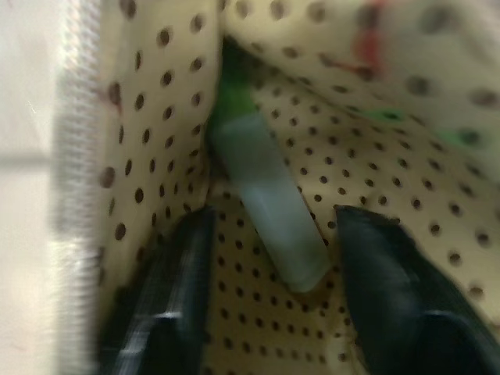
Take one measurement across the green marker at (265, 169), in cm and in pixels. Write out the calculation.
Physical size ≈ 2.3 cm
Endpoints: (233, 184), (283, 162)
Apparent size = sqrt((283 - 233)^2 + (184 - 162)^2) = 55 px
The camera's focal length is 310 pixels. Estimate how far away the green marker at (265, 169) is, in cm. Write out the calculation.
Distance from the camera = focal length * physical size / apparent size = 310 * 2.3 / 55 = 13.0 cm
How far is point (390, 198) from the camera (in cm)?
11.8
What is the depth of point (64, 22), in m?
0.052
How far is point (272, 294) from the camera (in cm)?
13.1
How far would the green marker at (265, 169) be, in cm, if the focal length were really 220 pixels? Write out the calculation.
Distance from the camera = focal length * physical size / apparent size = 220 * 2.3 / 55 = 9.2 cm
